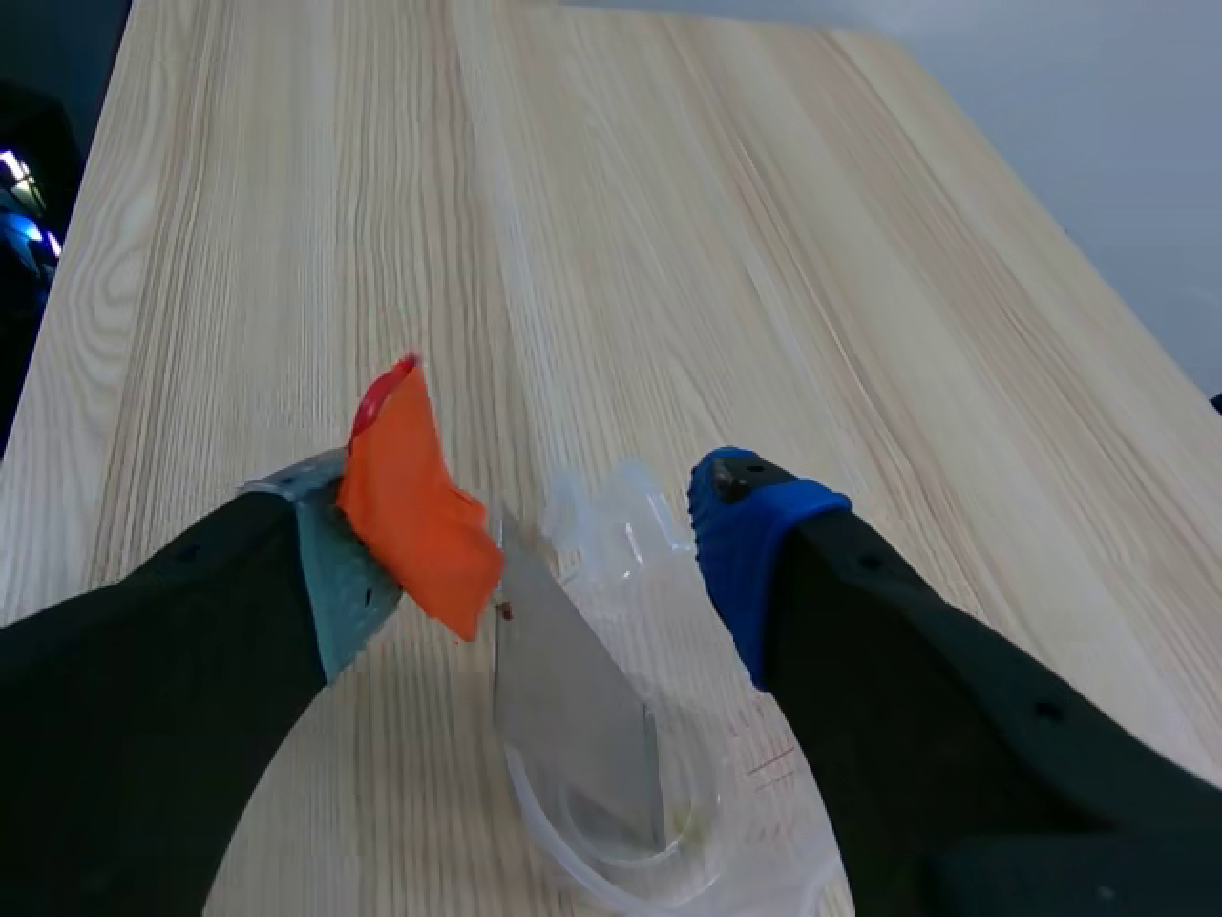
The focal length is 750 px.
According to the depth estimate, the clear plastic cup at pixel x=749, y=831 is 24.7 cm from the camera.
